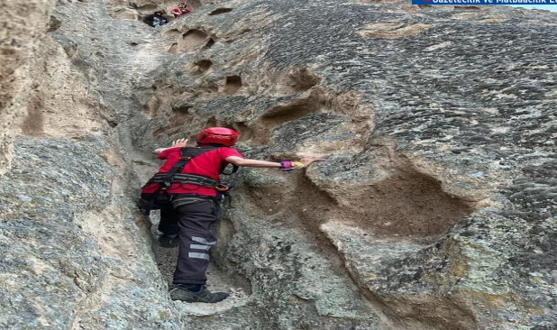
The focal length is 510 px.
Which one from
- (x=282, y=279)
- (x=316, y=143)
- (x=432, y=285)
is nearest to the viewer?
(x=432, y=285)

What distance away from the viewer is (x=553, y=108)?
490cm

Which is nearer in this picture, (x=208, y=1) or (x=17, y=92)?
(x=17, y=92)

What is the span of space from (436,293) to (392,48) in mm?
4226

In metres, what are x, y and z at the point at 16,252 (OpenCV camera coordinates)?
(-1.81, 0.61, 3.45)

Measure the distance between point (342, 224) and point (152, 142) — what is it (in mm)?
4730

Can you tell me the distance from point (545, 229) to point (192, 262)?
3.19 metres

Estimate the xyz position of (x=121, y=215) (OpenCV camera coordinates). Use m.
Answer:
(-1.62, 0.53, 5.17)

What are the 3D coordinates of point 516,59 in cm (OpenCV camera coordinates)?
(283, -126, 608)

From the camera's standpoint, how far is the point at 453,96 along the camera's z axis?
566cm

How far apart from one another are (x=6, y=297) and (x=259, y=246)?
8.93 ft

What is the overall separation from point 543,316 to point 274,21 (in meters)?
7.56

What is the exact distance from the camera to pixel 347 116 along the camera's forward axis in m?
5.99

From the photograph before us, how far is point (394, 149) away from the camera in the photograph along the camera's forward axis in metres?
5.07

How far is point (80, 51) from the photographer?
9.59m

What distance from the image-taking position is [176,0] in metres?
16.4

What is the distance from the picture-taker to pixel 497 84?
566cm

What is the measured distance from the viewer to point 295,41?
8065mm

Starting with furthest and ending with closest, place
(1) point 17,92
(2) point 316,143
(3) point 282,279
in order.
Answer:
(2) point 316,143, (3) point 282,279, (1) point 17,92

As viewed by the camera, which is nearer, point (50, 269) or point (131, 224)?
point (50, 269)

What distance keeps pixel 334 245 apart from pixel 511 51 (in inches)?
139

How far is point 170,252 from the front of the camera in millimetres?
5921

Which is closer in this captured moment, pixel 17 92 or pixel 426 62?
pixel 17 92
